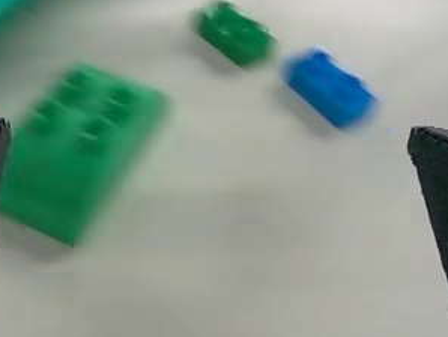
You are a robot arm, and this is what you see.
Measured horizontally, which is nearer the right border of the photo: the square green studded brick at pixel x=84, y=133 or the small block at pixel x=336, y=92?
the small block

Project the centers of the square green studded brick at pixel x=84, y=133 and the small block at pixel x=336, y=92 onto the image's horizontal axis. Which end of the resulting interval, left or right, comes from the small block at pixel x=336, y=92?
right

